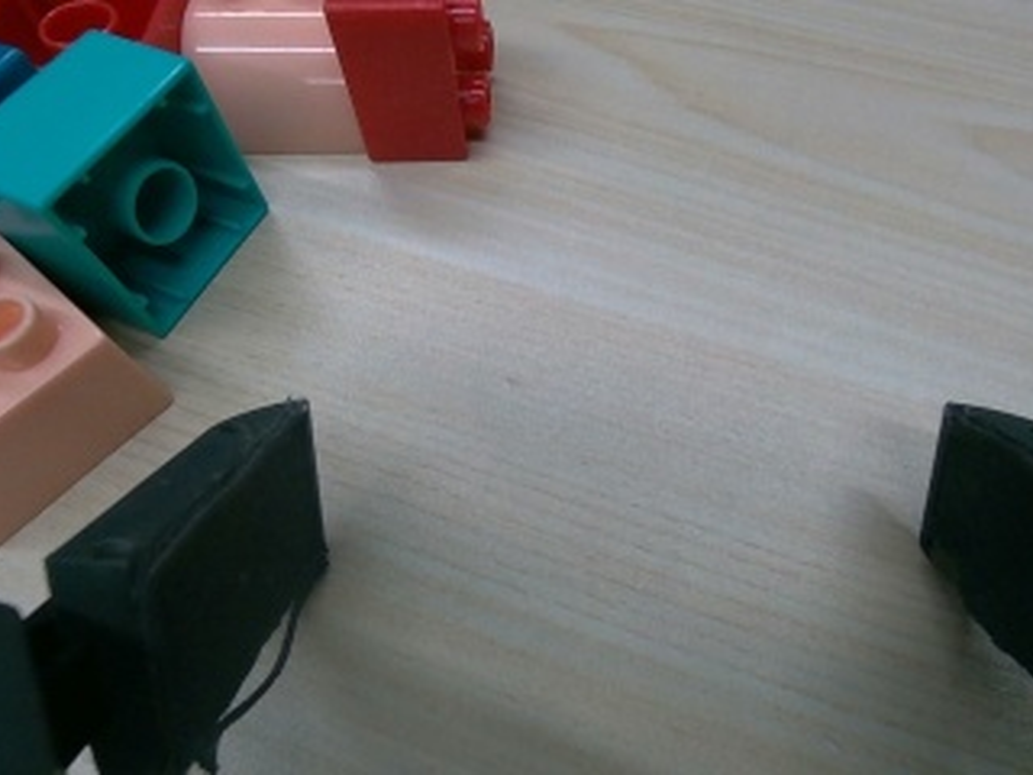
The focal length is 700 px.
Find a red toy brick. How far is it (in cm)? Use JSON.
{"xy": [418, 43], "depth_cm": 11.4}
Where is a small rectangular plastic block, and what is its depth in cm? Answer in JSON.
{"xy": [98, 169], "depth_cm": 9.9}
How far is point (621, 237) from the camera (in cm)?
12.7
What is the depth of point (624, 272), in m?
0.124
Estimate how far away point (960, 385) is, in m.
0.113
